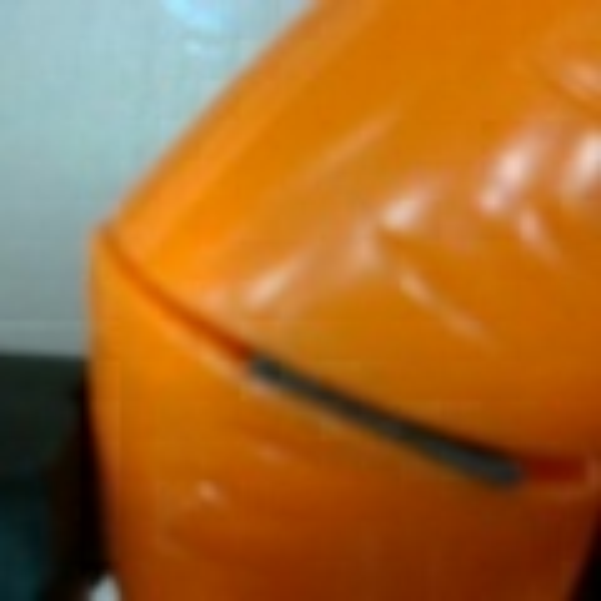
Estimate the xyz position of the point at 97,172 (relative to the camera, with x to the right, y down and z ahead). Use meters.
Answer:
(-0.025, -0.016, 0.083)

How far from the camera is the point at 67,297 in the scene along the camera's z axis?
8.5 cm

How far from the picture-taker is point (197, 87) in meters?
0.082

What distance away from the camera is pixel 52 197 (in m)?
0.084

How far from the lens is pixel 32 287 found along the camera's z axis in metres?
0.085

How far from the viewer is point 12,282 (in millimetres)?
85

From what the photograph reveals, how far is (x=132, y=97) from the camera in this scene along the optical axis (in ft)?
0.271

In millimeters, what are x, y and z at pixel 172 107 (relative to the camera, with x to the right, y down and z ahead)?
(-16, -23, 83)

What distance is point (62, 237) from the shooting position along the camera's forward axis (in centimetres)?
8.4

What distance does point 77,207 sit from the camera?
0.083m

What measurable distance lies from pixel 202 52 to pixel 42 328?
35 millimetres

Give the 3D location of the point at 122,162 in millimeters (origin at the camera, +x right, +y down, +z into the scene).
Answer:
(-22, -18, 83)

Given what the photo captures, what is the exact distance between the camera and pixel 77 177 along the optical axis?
0.083m

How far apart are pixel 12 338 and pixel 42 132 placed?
23 millimetres
